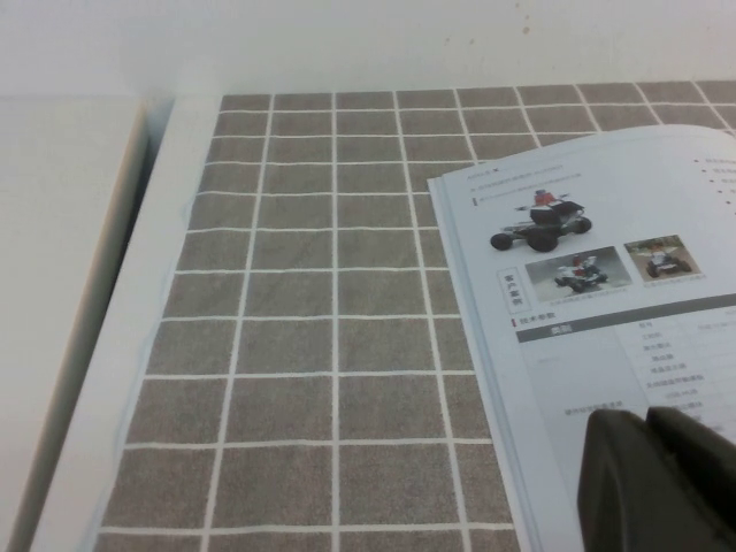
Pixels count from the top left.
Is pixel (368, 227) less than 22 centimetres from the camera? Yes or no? no
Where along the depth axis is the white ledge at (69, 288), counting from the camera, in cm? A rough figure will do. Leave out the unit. 39
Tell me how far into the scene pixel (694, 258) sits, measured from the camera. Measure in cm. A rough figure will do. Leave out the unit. 37
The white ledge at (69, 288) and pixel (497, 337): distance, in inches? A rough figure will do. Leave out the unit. 9
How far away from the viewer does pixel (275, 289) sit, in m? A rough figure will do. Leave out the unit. 0.39
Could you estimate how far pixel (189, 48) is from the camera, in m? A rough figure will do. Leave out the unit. 0.56
